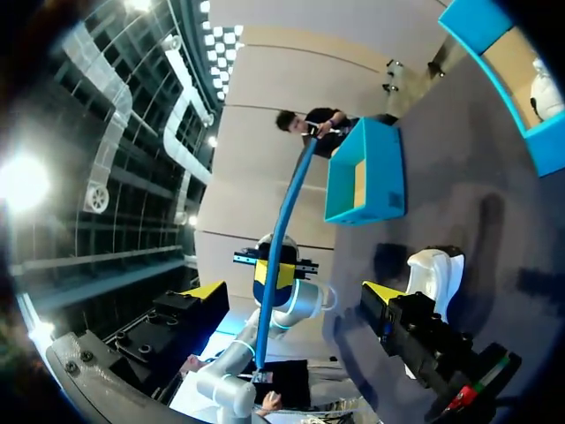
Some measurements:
### Which is closer to the camera if you compare point (216, 223) and point (192, 106)?
a. point (216, 223)
b. point (192, 106)
a

### Which one's nearer, point (150, 234) or point (319, 114)?
a. point (150, 234)
b. point (319, 114)
b

### Point (251, 238) vs point (216, 72), which is nearer the lens?
a. point (216, 72)
b. point (251, 238)
b

### Is point (363, 224) less than 1 ft away from where the picture was taken?
a. Yes
b. No
b

### How much is the distance from point (216, 72) to point (251, 238)?
a. 30.5 ft
b. 16.7 ft
b

### what is distance between point (216, 223) and point (150, 234)
a. 23.0 ft
b. 14.0 ft
b

